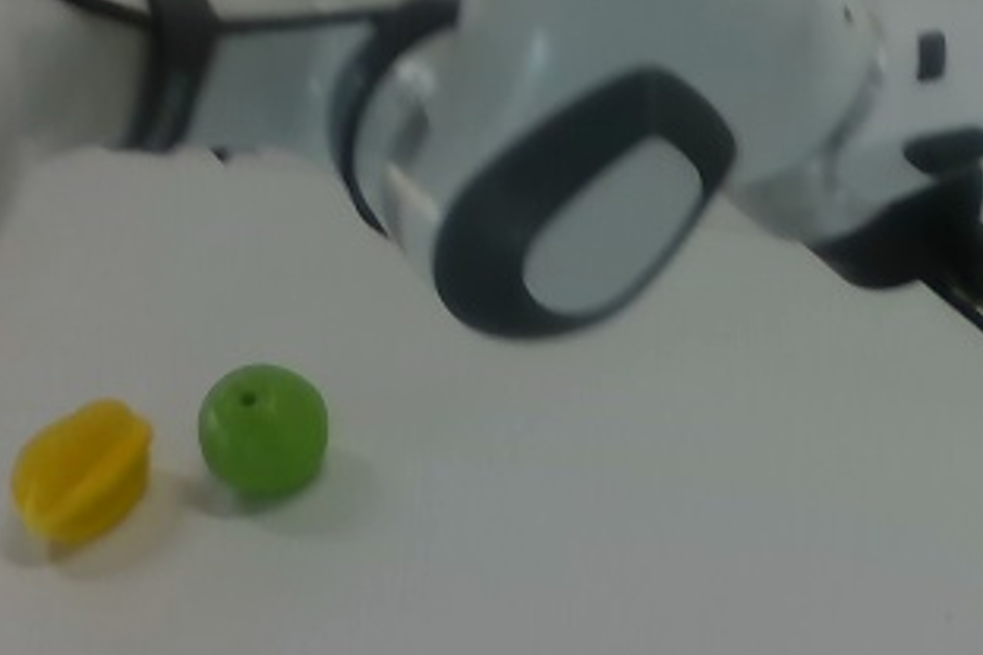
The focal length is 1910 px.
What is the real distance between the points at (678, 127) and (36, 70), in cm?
20.0
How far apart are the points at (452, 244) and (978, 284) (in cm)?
23.3
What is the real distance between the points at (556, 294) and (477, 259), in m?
0.03
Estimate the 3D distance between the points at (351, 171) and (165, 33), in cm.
7.9
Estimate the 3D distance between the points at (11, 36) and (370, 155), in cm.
13.8
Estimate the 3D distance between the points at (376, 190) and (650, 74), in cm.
10.8
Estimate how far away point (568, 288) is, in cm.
63.6
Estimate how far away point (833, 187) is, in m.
0.69
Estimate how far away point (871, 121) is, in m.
0.67
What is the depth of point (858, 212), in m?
0.70
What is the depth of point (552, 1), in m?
0.60
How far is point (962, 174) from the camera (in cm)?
73.5
